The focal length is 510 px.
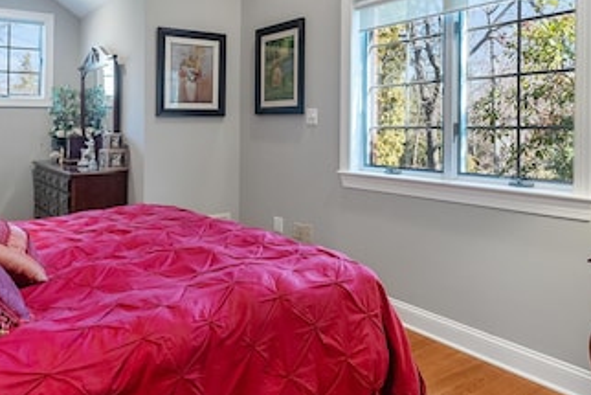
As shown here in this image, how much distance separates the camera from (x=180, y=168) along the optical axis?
4.16m

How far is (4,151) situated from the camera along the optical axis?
198 inches

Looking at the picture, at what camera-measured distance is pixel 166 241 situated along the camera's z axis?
2193mm

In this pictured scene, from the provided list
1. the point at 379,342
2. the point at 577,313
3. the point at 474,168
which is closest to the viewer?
the point at 379,342

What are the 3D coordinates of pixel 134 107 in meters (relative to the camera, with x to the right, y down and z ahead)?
(-1.32, -0.74, 4.07)

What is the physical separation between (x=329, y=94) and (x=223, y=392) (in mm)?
2425

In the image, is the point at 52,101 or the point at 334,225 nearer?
the point at 334,225

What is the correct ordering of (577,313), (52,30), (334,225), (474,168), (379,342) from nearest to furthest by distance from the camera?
(379,342), (577,313), (474,168), (334,225), (52,30)

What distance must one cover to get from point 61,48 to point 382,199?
154 inches

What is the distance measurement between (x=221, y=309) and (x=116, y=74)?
3.33 meters

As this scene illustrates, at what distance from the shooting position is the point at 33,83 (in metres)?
5.11

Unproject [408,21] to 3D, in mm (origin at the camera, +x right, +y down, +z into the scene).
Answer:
(684, -1081, 3051)

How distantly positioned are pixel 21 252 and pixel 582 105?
237 centimetres

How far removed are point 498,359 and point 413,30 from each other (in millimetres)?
1860

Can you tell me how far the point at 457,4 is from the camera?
2769mm

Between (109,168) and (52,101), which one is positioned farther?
(52,101)

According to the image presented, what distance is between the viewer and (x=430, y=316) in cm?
310

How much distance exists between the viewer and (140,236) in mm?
2257

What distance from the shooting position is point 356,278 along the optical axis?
1.92 meters

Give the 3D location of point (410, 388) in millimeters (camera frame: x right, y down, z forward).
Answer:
(394, 652, 1941)

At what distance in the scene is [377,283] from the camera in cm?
197

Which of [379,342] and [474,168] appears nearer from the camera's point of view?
[379,342]

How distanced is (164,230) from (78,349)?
1.09 metres
